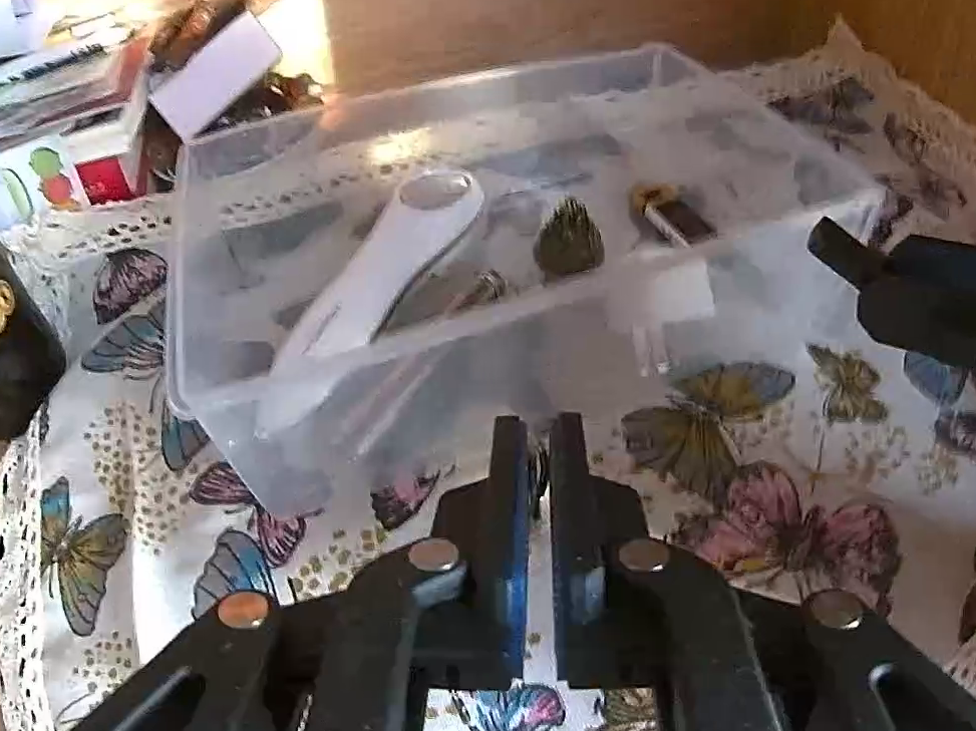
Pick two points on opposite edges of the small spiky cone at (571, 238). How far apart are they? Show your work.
Actual size ≈ 3.1 cm
Endpoints: (535, 258), (595, 226)
Apparent size = √((595 - 535)² + (258 - 226)²) = 68 px
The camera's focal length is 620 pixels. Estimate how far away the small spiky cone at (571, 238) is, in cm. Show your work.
Depth = focal length · actual size / apparent size = 620 · 3.1 / 68 = 28.3 cm
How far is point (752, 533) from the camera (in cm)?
18.7
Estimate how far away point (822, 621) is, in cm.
6.2
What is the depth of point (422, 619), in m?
0.070
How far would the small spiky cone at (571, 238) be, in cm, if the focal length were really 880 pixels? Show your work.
Depth = focal length · actual size / apparent size = 880 · 3.1 / 68 = 40.1 cm
